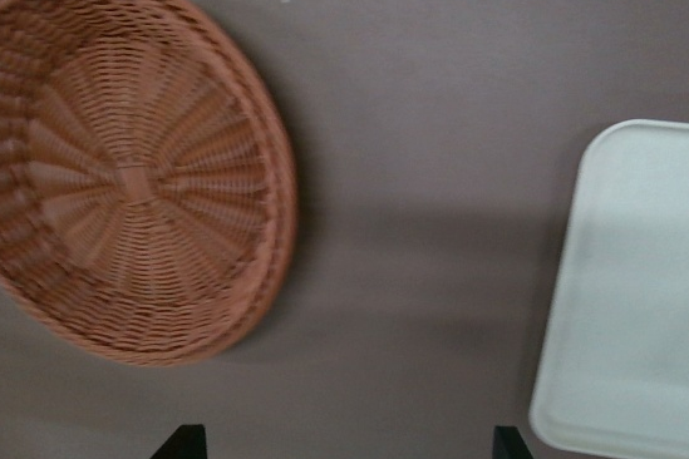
Along the hand's own axes, what displacement gets it to the reddish-brown wicker basket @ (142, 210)? left: 7.5 inches / up: 2.6 inches / forward: 10.0 inches
